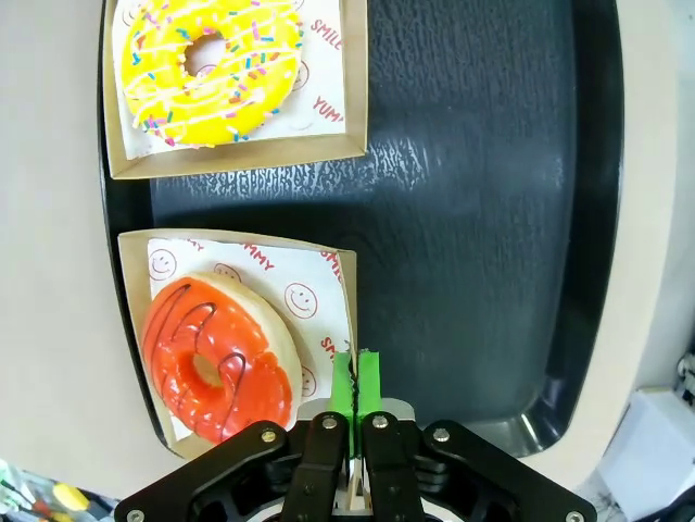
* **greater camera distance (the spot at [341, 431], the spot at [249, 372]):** The spot at [249, 372]
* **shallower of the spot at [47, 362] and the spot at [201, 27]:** The spot at [201, 27]
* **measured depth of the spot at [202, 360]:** 0.162 meters
